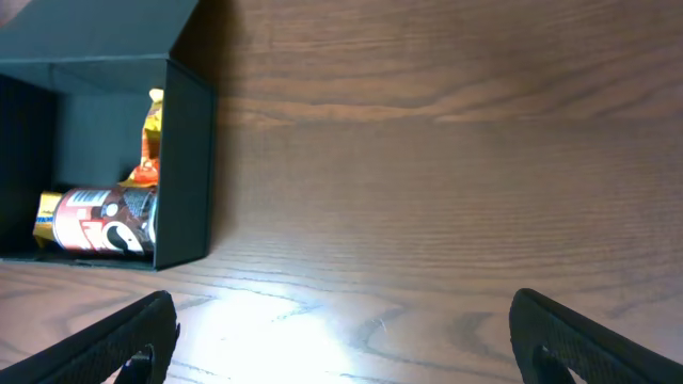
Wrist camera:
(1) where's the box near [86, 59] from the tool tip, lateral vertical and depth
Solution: left: 22.2 centimeters, up: 5.1 centimeters and forward: 24.8 centimeters
